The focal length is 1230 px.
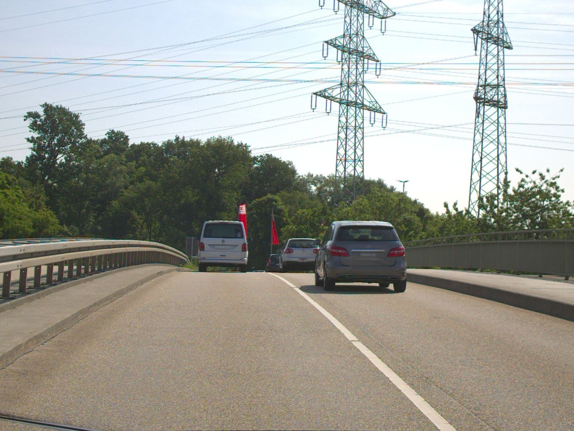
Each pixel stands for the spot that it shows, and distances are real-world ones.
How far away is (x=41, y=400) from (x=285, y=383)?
232 cm

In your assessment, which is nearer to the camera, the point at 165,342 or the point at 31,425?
the point at 31,425

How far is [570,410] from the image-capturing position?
30.8ft

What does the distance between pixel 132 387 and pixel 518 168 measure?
63215mm

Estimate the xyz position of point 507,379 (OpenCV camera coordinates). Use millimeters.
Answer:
(2009, 1480, 11228)

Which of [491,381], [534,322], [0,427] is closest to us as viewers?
[0,427]

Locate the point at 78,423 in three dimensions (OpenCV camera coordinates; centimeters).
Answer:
(-139, 137, 816)

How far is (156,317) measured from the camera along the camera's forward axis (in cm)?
1706

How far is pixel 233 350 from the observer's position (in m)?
13.0

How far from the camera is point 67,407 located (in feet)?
28.7

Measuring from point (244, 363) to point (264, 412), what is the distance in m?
3.04

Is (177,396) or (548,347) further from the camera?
(548,347)

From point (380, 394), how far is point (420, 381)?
1.10 metres

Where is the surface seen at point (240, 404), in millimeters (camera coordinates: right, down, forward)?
(-349, 1408, 9233)

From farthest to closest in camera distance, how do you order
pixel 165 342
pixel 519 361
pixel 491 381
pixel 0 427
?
1. pixel 165 342
2. pixel 519 361
3. pixel 491 381
4. pixel 0 427

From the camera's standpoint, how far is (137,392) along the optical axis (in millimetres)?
9717

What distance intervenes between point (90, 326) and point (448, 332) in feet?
14.8

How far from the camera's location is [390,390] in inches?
402

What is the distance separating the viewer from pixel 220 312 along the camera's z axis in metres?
18.3

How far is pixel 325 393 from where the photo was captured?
1010 cm

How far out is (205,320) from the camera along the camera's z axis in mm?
16702

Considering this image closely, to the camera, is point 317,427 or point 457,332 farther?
point 457,332

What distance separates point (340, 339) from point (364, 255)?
10971mm
